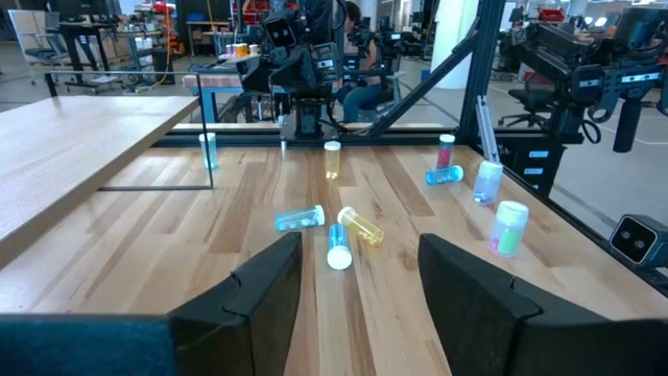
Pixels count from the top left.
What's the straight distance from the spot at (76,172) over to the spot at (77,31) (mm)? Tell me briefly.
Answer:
Roughly 5679 mm.
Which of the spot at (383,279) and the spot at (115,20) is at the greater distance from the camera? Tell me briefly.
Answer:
I think the spot at (115,20).
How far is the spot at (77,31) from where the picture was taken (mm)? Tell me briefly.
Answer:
It's about 4420 mm away.
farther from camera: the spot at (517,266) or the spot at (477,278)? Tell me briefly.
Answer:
The spot at (517,266), by depth.
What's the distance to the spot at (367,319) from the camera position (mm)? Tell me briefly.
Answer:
The depth is 317 mm.
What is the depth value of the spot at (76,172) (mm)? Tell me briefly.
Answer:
Depth: 240 mm.
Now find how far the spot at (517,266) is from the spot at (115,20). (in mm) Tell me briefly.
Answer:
Looks like 5782 mm.
